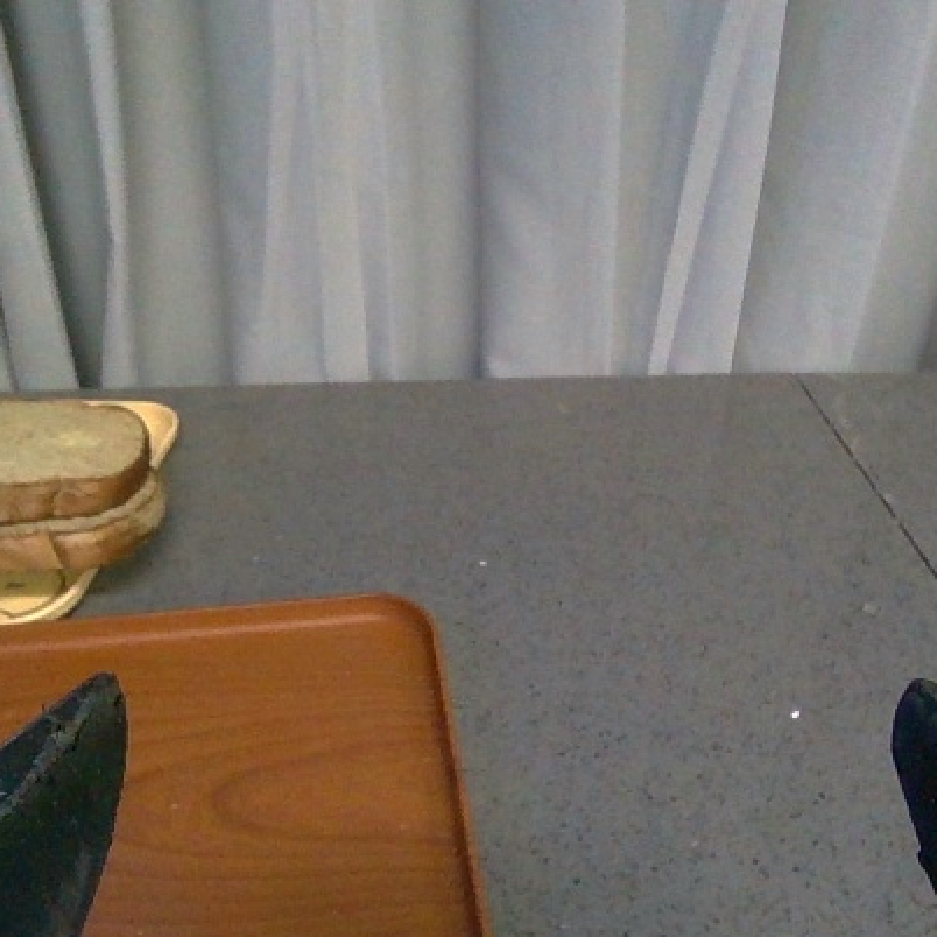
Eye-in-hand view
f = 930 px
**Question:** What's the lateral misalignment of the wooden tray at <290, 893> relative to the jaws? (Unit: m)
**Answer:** 0.062m left

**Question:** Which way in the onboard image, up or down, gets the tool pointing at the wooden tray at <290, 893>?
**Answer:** down

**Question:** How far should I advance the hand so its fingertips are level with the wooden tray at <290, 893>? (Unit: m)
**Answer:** about 0.146m

